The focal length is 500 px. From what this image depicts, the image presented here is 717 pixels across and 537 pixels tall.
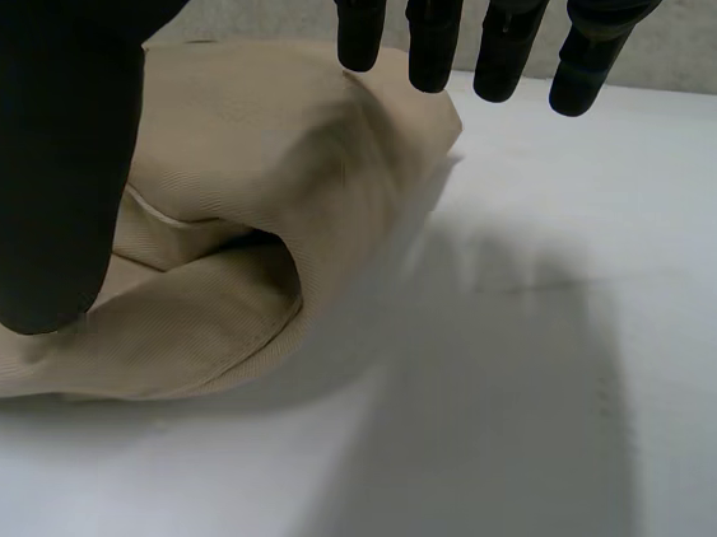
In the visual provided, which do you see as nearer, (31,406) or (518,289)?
(31,406)

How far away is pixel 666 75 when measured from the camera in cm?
56.5

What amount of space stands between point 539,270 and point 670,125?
0.302 meters

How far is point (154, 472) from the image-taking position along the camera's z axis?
113 mm

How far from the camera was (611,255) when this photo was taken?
209mm

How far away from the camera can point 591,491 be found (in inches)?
4.44

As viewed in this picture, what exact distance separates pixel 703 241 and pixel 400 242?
13.4 cm

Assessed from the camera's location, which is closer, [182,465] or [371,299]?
[182,465]

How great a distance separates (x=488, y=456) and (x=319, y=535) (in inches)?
1.74

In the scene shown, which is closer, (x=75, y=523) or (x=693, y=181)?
(x=75, y=523)

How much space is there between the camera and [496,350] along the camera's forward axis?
15.4cm

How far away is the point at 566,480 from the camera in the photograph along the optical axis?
0.115 metres

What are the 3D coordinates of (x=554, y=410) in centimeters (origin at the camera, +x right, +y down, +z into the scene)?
(5.1, 3.7, 13.4)

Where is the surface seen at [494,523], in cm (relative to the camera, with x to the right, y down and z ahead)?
(2.8, 5.4, 10.6)

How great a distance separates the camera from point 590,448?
123mm

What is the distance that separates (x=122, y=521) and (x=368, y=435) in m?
0.057

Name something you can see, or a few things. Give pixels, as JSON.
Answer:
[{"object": "folded cloth", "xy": [217, 248]}]

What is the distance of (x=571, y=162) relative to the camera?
0.313 m
